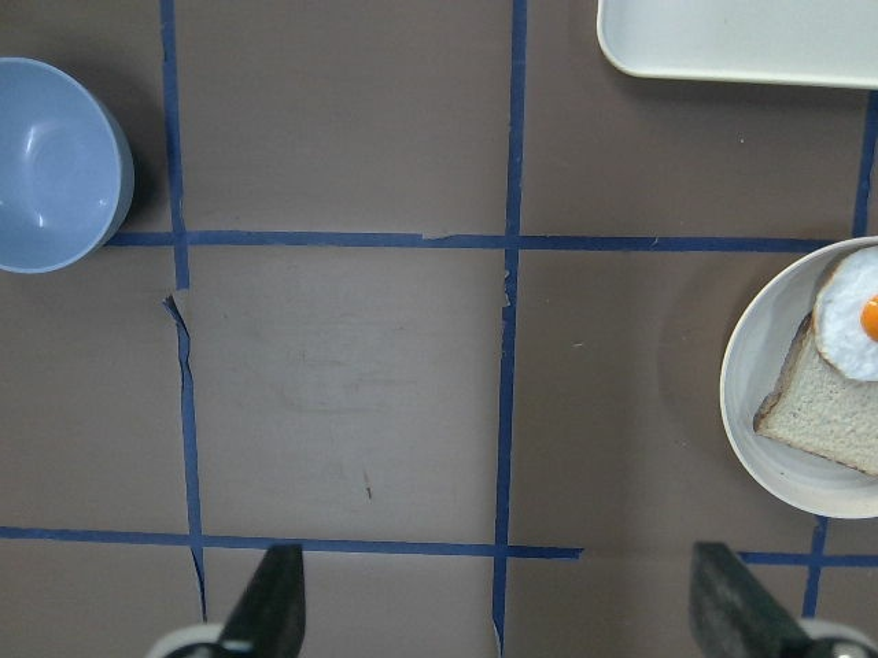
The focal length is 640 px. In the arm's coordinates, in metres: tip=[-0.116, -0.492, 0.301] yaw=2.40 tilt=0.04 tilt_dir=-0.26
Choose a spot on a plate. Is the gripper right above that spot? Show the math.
Plate: pixel (748, 398)
Spot straight below the gripper: (477, 354)
Offset right in the picture ≈ 0.194 m
Offset up in the picture ≈ -0.034 m
Picture right, in the arm's axes = (cos(yaw), sin(yaw)) = (cos(2.40), sin(2.40)) = (-0.737, 0.675)
Picture up, in the arm's axes = (-sin(yaw), cos(yaw)) = (-0.675, -0.737)
Move = offset right × picture right + offset up × picture up = 0.194 × (-0.737, 0.675) + (-0.034) × (-0.675, -0.737) = (-0.120, 0.156) m
Goal = tip + move = (-0.116, -0.492) + (-0.120, 0.156) = (-0.236, -0.336) m
Distance to move = √((-0.120)² + 0.156²) = 0.197 m
Lined up (within 0.02 m)? 0.197 ≥ 0.02, so no
